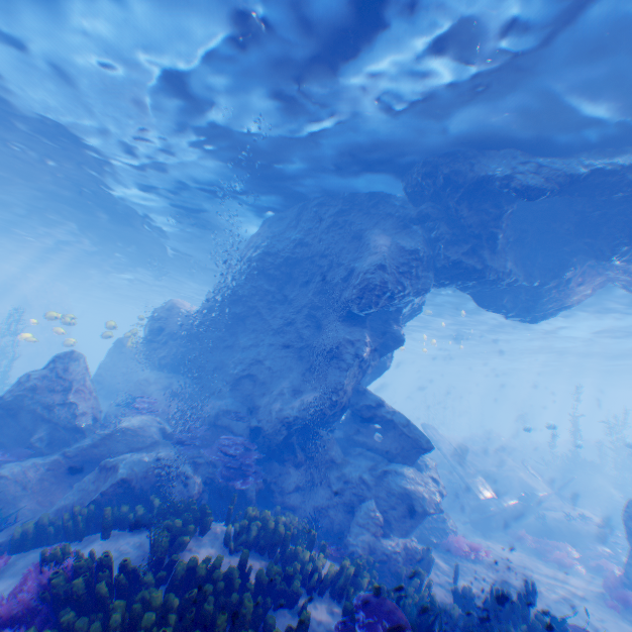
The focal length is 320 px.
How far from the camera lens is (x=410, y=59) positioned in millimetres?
7291

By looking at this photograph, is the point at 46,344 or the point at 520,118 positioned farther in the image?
the point at 46,344

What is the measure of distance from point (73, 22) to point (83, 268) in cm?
2818

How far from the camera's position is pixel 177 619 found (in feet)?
13.9

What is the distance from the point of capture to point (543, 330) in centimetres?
2746

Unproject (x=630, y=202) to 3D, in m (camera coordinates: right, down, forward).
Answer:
(8.53, -3.09, 8.80)

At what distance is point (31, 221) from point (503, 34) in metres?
26.3

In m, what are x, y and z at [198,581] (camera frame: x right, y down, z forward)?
(-1.78, 4.00, 4.90)

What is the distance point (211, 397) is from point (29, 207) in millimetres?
16209

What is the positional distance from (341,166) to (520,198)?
559cm

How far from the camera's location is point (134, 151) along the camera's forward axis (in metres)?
12.1

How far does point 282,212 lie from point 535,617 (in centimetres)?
1569

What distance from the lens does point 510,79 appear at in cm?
740

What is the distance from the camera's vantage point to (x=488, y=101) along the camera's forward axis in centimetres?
802

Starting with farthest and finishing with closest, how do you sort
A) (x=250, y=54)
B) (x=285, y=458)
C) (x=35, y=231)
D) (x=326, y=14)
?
(x=35, y=231)
(x=285, y=458)
(x=250, y=54)
(x=326, y=14)

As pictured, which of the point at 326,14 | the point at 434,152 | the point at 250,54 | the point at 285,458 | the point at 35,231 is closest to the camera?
the point at 326,14

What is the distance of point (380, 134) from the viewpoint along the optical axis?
9539 mm

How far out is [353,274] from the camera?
11.8m

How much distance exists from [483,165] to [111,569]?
12346mm

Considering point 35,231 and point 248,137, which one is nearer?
point 248,137

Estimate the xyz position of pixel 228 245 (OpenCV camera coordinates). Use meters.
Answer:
(-5.34, -4.29, 19.67)

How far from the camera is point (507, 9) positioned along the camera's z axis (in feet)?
20.1

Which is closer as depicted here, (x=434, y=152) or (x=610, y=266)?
(x=434, y=152)
